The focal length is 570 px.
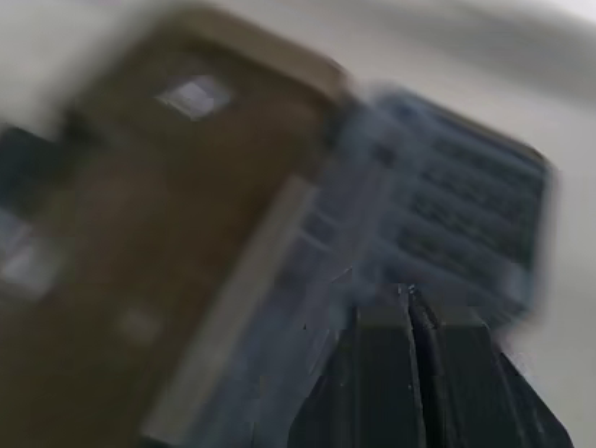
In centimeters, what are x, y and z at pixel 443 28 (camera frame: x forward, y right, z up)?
(27.8, 7.1, 9.6)

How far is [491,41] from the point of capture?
0.929 feet

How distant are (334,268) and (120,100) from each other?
0.301 ft

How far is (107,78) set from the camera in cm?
20.2

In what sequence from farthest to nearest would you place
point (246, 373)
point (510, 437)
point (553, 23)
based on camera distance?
point (553, 23) → point (246, 373) → point (510, 437)

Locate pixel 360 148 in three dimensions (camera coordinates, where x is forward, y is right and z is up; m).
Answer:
(0.198, 0.022, 0.026)

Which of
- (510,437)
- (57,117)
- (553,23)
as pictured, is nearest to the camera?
(510,437)

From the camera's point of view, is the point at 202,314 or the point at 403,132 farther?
the point at 403,132

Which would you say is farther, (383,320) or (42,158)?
(42,158)

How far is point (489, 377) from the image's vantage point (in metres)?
0.066

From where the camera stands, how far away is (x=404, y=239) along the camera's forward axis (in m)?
0.168

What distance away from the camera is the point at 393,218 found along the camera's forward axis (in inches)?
6.91

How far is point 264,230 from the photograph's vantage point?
0.175m

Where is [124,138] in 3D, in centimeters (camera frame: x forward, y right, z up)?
(18.7, -5.4, 2.7)

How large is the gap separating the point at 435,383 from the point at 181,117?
15.2cm

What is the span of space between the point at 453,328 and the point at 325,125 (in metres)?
0.142

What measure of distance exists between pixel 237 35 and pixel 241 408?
15.0 cm

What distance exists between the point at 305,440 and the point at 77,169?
0.449 feet

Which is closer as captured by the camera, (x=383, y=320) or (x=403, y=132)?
(x=383, y=320)

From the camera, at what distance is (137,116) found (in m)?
0.193

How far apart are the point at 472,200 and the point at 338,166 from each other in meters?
0.047

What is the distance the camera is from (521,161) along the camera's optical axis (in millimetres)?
212

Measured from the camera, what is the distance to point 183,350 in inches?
5.80
